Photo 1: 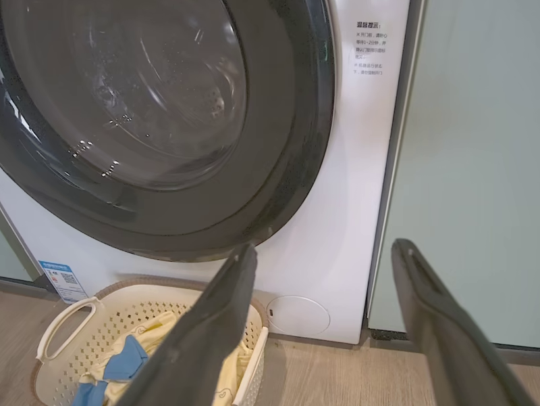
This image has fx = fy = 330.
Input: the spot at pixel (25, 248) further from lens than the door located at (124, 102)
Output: yes
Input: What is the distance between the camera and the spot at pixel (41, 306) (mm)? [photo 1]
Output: 768 millimeters
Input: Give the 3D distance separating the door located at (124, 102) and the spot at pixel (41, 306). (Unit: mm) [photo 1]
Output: 562 millimeters
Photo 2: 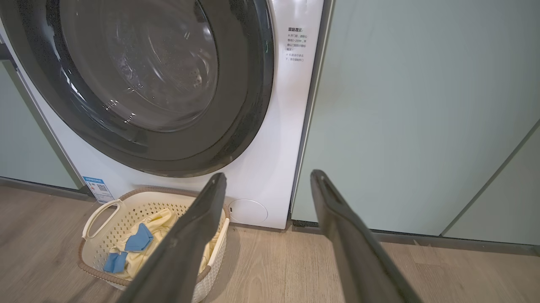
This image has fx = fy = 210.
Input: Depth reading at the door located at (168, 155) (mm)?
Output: 429 millimeters
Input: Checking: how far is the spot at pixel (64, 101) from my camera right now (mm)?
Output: 391 millimeters
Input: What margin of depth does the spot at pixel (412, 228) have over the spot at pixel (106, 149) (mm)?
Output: 96 millimeters
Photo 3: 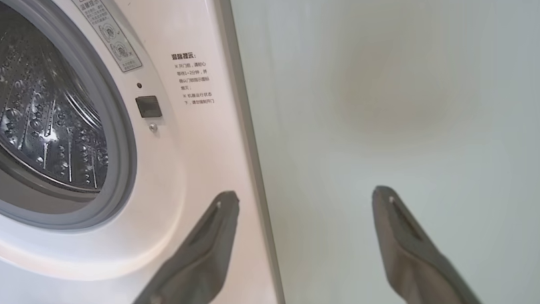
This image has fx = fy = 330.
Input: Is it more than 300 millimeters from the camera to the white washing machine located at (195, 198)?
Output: yes
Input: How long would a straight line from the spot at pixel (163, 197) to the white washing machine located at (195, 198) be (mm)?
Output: 55 millimeters
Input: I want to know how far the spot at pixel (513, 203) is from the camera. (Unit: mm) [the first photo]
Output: 347 millimeters
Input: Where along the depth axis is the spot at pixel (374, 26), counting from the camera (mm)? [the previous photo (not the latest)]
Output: 286 millimeters
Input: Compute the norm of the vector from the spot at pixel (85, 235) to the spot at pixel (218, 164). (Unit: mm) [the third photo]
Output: 259 millimeters
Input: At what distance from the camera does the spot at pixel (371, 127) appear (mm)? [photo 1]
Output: 344 millimeters
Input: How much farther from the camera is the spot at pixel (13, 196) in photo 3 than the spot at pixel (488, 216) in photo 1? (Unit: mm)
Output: 119 millimeters
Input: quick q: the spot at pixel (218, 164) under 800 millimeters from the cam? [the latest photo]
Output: yes
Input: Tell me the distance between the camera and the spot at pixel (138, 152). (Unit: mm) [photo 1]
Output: 469 millimeters
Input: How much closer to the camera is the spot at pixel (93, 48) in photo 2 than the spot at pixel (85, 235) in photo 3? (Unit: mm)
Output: 91 millimeters
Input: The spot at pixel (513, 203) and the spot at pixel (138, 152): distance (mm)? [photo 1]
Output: 474 millimeters
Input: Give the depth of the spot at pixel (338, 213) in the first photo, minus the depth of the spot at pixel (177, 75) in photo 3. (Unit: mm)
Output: 121 millimeters
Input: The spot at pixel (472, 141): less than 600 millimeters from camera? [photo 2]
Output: yes
